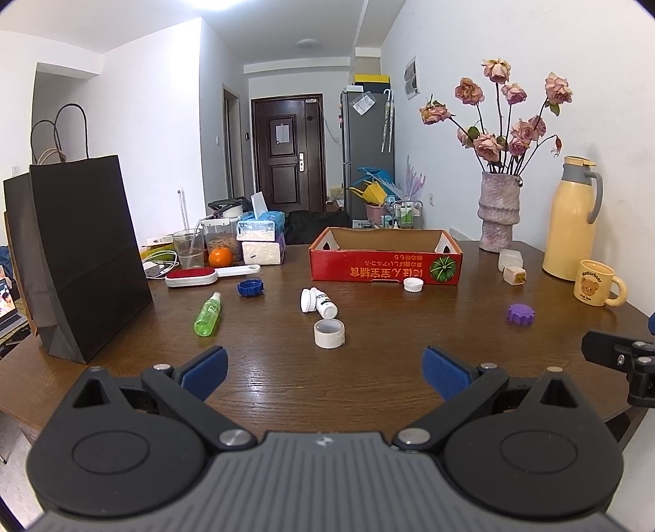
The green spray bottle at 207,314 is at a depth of 0.489 metres.
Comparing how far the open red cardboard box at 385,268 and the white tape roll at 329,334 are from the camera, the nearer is the white tape roll.
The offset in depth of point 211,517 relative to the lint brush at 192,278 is -0.631 metres.
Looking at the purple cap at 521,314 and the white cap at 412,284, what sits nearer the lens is the purple cap.
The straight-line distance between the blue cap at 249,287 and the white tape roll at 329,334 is 0.271 metres.
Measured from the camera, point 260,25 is 2.642 metres away.
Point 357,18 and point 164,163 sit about 2.669 metres from each other.
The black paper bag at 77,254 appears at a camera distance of 0.384 metres.
